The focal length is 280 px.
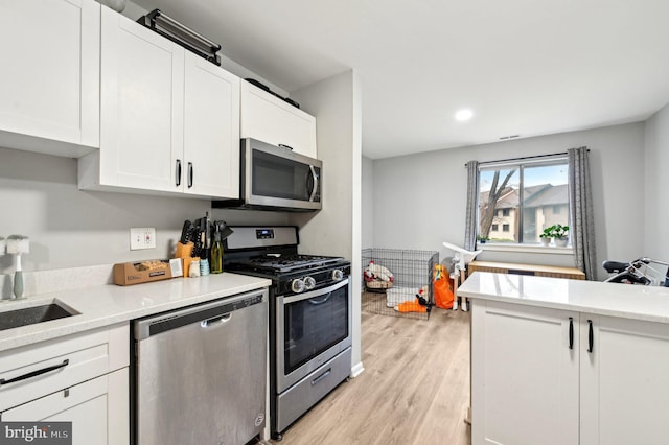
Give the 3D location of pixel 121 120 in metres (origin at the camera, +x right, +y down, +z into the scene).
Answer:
(-1.00, -0.48, 1.32)

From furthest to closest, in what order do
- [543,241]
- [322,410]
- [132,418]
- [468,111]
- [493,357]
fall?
[543,241], [468,111], [322,410], [493,357], [132,418]

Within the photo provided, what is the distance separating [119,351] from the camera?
1051mm

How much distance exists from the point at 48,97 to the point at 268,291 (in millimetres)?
1264

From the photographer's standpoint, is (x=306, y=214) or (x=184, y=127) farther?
(x=306, y=214)

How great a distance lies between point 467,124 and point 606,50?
1.55 metres

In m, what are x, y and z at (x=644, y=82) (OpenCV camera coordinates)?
(2.74, -1.24, 2.47)

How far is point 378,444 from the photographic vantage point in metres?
1.56

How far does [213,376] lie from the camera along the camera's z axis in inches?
51.4

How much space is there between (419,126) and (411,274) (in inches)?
101

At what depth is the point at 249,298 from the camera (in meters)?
1.47

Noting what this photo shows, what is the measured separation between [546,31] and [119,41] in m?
2.49

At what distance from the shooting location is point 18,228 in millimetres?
1261

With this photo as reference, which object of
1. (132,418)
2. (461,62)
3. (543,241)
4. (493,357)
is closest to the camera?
(132,418)

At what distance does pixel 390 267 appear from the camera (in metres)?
5.16

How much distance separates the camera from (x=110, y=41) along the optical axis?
4.19 feet

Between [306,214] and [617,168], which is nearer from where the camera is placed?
[306,214]

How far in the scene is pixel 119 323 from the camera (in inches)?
41.5

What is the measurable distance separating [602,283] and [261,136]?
7.62 feet

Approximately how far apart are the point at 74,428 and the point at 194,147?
132 centimetres

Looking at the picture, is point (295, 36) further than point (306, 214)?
No

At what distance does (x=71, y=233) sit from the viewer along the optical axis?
1413mm

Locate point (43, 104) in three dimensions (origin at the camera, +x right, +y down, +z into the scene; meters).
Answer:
(-1.15, -0.46, 1.10)
